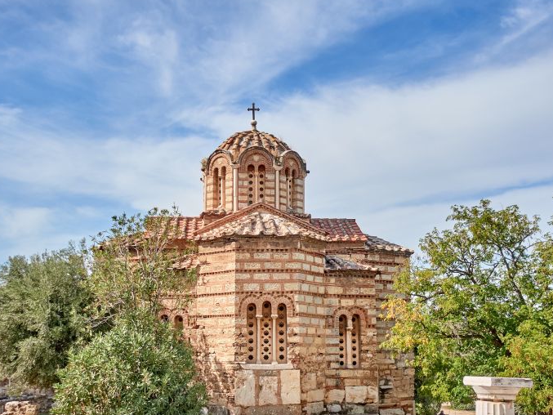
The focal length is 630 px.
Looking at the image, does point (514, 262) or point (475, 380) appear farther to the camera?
point (514, 262)

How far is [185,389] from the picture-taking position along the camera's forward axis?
11.6 m

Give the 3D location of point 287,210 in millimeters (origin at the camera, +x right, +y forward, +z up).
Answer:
(367, 20410, -98)

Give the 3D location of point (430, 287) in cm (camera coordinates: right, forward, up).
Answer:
(348, 1422, -180)

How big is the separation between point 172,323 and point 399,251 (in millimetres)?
7660

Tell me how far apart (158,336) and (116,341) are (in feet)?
6.68

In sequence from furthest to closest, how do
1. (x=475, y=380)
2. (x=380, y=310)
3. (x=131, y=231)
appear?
(x=380, y=310) > (x=131, y=231) > (x=475, y=380)

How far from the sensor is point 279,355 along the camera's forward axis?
603 inches

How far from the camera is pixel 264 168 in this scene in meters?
20.3

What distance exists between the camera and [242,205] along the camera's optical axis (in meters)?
20.0

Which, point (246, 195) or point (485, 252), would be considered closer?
point (485, 252)

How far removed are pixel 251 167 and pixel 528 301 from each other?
9.77 metres

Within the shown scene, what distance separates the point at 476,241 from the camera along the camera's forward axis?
14.3m

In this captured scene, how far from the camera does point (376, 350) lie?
1647 cm

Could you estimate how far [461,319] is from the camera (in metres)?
13.7

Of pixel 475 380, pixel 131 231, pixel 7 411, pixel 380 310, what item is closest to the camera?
pixel 475 380

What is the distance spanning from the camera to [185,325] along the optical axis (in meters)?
16.3

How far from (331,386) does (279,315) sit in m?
2.31

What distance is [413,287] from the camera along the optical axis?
14423 millimetres

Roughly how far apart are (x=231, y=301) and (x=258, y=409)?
2635 mm

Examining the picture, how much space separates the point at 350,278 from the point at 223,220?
4.07 m

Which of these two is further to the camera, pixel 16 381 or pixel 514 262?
pixel 16 381

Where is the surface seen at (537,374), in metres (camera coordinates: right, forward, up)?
(4.97, 12.00, -3.19)
